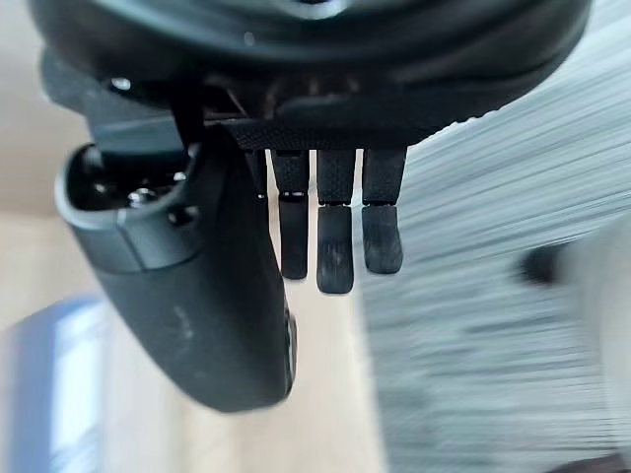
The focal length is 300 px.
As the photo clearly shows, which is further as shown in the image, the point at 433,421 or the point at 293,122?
the point at 433,421

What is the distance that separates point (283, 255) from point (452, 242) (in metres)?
0.583

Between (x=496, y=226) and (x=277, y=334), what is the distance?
0.643 m

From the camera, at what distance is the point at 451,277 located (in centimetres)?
64.0

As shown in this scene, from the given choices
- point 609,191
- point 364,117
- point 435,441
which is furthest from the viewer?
point 435,441

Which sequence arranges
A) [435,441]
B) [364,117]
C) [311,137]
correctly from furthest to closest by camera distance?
[435,441]
[311,137]
[364,117]

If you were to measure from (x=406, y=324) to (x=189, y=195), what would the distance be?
704 millimetres

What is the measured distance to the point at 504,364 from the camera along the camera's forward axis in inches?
22.90

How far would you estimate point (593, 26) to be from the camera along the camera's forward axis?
1.593 ft

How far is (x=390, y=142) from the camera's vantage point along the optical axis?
94 mm

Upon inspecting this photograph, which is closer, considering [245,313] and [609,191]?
[245,313]

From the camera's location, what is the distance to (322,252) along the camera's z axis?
5.38 inches

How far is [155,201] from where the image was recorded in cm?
4.1

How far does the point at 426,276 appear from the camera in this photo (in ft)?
2.183

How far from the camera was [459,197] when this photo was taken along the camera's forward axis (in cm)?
64.1

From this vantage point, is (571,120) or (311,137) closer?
(311,137)

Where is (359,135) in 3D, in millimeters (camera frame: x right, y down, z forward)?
(11, -31, 87)

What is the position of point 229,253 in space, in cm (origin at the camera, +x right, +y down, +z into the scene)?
(-1.5, 0.2, 5.0)

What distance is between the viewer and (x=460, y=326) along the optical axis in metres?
0.625

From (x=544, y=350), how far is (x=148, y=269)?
0.691 meters

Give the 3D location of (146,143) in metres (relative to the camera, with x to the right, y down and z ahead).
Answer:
(-0.027, -0.015, 0.046)

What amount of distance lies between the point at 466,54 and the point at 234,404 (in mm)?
86

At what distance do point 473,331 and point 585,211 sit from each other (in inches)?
11.58
